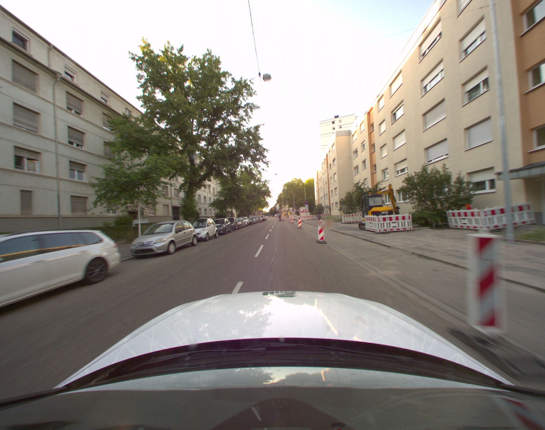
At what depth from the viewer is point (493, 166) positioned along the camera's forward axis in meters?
10.8

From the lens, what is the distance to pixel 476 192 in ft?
39.9

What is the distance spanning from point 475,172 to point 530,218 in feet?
12.8

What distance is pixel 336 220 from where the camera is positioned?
31.2 m

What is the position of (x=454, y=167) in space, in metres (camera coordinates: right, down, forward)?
(12.20, -3.13, 13.38)

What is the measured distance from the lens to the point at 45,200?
1606 centimetres

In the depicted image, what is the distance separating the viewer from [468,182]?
1099cm

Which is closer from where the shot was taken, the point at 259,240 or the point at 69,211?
the point at 259,240

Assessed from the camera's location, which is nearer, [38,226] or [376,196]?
[376,196]

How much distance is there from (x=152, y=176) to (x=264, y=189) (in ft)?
169

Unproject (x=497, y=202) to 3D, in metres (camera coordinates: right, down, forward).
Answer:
(12.09, -0.68, 10.71)

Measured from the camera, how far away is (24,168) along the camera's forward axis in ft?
50.5

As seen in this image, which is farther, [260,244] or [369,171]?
[369,171]

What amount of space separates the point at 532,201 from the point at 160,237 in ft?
56.4

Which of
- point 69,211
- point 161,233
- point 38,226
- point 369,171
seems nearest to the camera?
point 161,233

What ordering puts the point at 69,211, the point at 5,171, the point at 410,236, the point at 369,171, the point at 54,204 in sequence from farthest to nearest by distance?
1. the point at 369,171
2. the point at 69,211
3. the point at 54,204
4. the point at 5,171
5. the point at 410,236

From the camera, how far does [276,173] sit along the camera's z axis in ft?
122

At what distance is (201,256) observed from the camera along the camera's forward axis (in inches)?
312

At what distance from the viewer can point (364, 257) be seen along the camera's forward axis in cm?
691

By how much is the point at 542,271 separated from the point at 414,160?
16.4 metres

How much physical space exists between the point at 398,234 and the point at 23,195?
25163 millimetres

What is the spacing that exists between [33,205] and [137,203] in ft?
25.8

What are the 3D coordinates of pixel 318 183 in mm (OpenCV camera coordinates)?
(14335, -9771, 62687)
